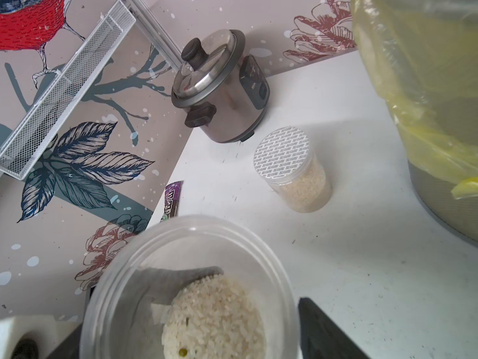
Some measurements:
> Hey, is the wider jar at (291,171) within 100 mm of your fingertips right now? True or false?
false
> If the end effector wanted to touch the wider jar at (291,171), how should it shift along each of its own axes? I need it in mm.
In the end effector's frame, the offset from the fingertips to the wider jar at (291,171) is 110 mm to the right, 28 mm down and 208 mm forward.
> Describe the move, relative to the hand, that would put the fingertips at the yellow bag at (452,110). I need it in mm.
Move 149 mm to the right, 66 mm up and 77 mm forward.
